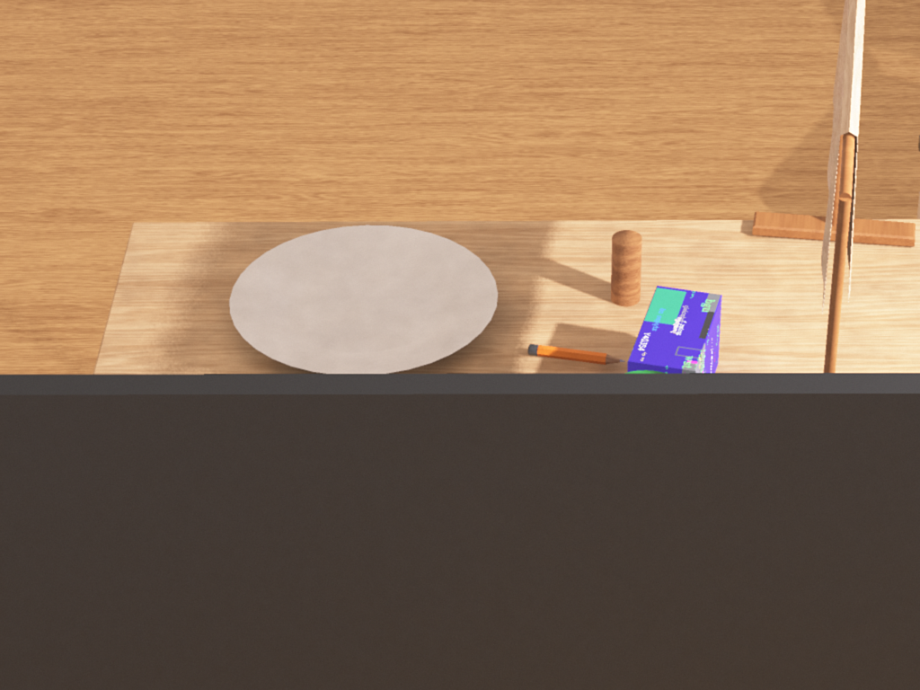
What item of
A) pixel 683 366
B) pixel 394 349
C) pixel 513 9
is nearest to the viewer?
pixel 683 366

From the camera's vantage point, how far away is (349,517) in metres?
1.354

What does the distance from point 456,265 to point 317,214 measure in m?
1.902

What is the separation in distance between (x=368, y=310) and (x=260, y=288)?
0.109 meters

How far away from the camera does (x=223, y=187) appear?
4195 mm

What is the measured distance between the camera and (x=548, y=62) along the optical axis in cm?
456.4

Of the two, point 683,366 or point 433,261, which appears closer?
point 683,366

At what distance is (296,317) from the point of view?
2.181m

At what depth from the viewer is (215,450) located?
1.328 meters

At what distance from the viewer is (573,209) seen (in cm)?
410.7

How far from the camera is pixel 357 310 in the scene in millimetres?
2189

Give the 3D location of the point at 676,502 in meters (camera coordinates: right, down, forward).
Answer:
(0.127, 0.093, 1.342)

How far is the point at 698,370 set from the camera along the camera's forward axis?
1.989 metres

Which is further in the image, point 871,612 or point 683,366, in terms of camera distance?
point 683,366

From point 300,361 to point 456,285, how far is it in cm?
19.4

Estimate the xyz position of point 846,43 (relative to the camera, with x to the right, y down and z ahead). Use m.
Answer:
(0.308, -0.240, 1.820)

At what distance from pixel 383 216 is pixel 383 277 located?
6.145ft
